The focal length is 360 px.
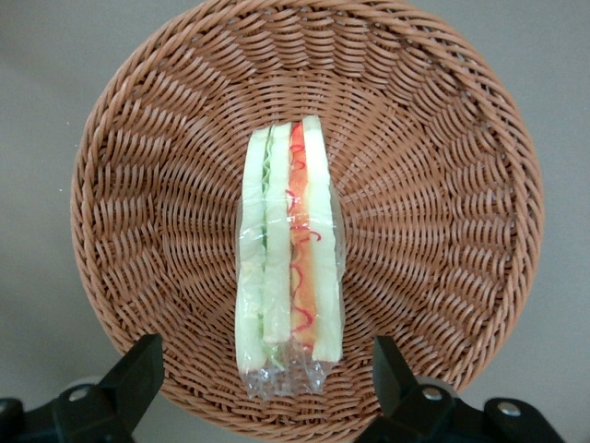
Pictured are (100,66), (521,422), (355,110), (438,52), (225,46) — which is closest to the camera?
(521,422)

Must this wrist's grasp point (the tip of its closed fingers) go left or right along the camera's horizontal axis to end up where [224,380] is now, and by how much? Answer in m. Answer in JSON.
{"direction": "left", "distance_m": 0.042}

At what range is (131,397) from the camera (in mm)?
120

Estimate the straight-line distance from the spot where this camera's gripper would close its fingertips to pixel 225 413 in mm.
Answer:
123

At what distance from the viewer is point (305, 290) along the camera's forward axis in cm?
16.7

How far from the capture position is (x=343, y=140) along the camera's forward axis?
0.244 meters

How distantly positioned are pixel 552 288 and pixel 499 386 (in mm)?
90

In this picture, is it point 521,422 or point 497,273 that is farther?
point 497,273

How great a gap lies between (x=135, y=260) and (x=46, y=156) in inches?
4.48

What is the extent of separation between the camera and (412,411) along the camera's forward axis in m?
0.096

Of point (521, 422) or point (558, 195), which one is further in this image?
point (558, 195)

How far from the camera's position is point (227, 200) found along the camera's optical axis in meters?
0.258

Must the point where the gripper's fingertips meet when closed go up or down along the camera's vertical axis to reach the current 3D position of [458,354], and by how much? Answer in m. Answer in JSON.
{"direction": "down", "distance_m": 0.031}

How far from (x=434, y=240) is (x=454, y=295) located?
0.041m

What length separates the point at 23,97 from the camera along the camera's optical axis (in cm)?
27.2

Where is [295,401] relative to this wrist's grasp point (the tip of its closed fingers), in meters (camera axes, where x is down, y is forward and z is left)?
(0.076, 0.098, -0.011)

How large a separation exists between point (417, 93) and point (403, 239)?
98 millimetres

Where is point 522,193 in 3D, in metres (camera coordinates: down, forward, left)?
(-0.019, 0.201, -0.127)

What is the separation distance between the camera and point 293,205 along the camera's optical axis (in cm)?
19.0

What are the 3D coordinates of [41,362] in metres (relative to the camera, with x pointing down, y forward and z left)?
(0.120, 0.315, 0.227)

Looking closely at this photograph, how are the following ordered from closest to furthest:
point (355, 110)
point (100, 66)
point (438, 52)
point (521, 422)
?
point (521, 422) < point (438, 52) < point (355, 110) < point (100, 66)

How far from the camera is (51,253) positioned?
295 millimetres

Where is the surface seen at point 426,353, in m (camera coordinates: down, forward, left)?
(0.088, 0.249, -0.090)

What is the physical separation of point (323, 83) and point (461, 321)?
7.30 inches

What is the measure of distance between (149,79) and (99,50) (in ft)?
0.282

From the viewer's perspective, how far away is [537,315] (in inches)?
10.91
